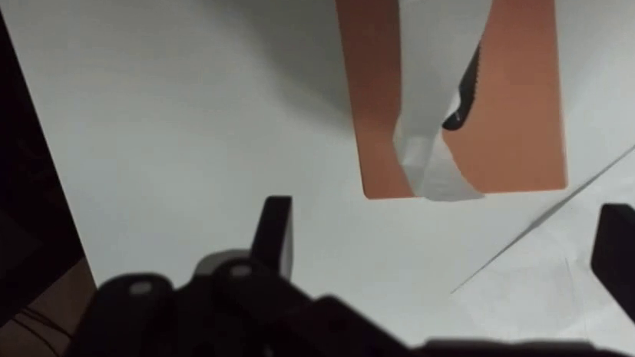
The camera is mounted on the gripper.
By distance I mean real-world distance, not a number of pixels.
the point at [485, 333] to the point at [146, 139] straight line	35.1cm
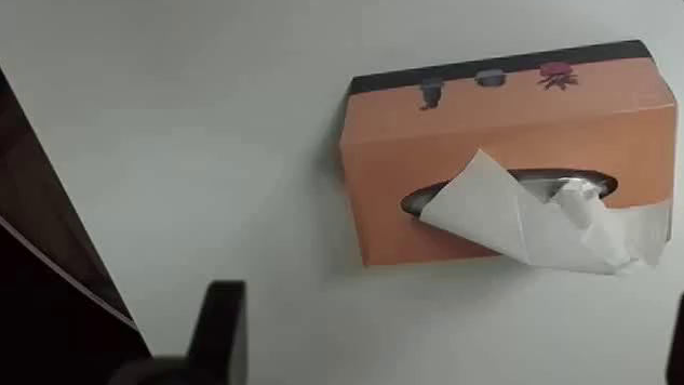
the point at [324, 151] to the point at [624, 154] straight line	27.1cm
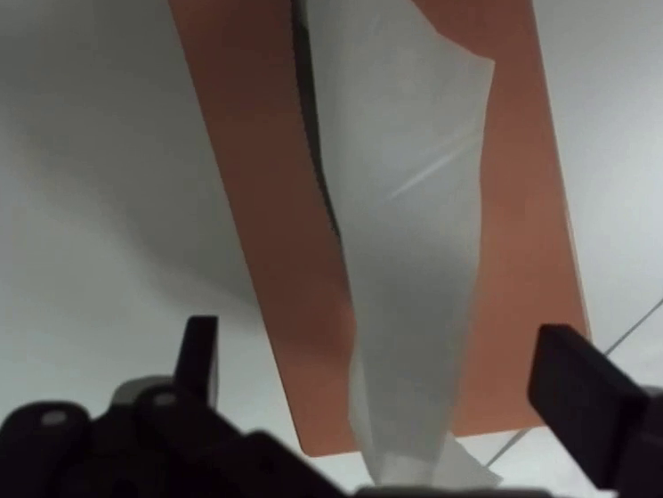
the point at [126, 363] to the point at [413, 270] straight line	30.0cm
